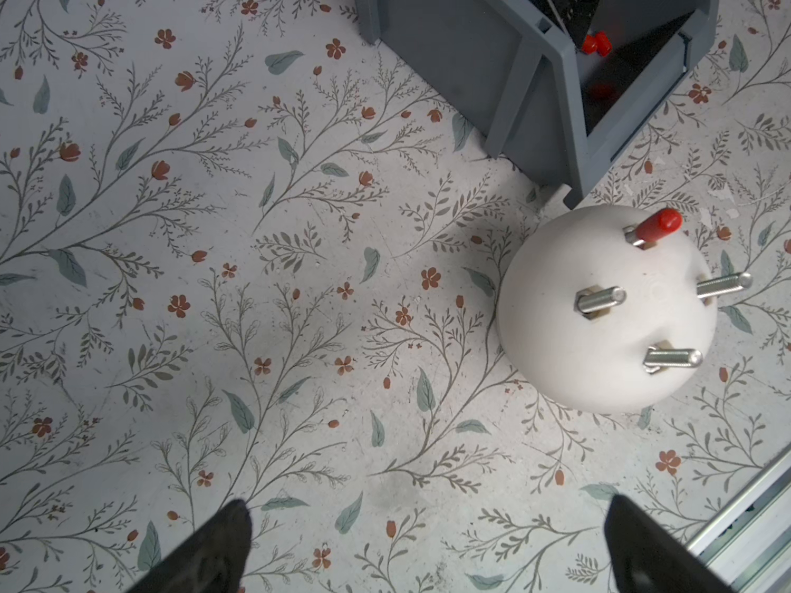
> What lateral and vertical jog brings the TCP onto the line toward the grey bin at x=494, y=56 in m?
Translate 0.045 meters to the right and 0.123 meters up.
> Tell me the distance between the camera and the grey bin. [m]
Its depth is about 0.222 meters.
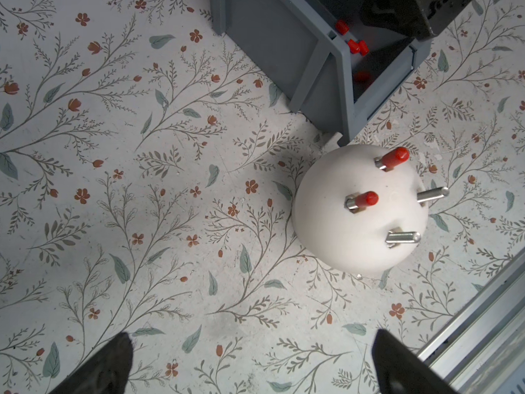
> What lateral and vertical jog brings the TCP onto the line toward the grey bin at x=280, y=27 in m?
Translate 0.032 meters to the right and 0.130 meters up.
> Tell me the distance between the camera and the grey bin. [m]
Its depth is about 0.241 meters.
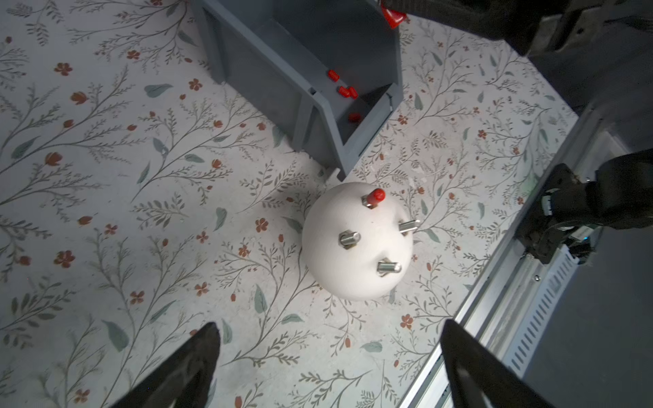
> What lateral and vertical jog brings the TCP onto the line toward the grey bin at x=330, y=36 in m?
Translate 0.005 meters to the right and 0.140 meters up.
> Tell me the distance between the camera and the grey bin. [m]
Its depth is about 0.327 meters.
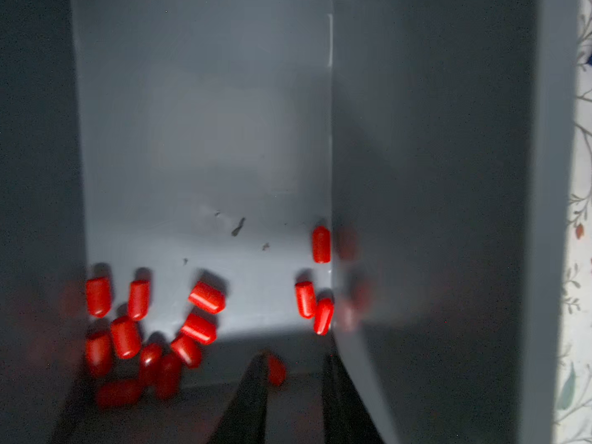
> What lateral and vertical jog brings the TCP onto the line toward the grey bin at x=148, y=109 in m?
Translate 0.076 meters to the left and 0.068 meters up.
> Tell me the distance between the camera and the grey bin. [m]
Its depth is about 0.140 meters.
